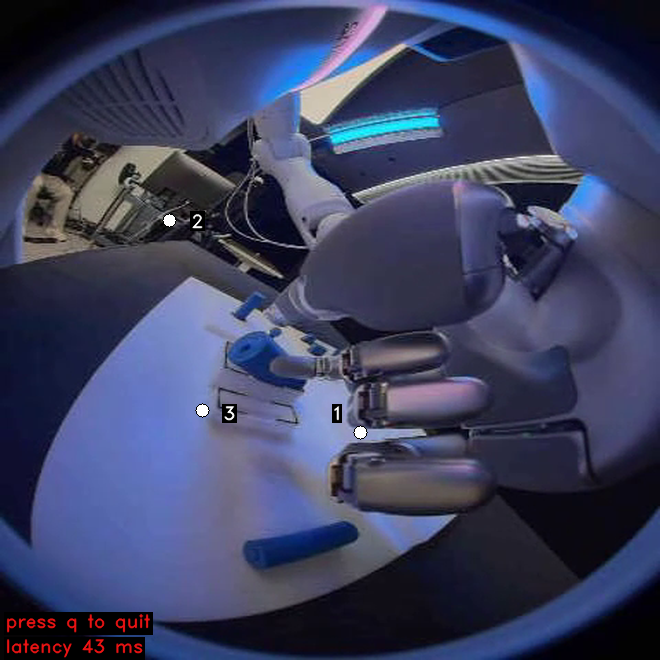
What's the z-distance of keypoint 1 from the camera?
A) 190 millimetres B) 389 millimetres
A
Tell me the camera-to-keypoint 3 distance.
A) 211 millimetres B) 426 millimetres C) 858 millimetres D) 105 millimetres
D
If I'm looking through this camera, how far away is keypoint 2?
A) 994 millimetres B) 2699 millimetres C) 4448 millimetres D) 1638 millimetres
A
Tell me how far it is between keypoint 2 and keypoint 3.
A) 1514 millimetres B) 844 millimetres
A
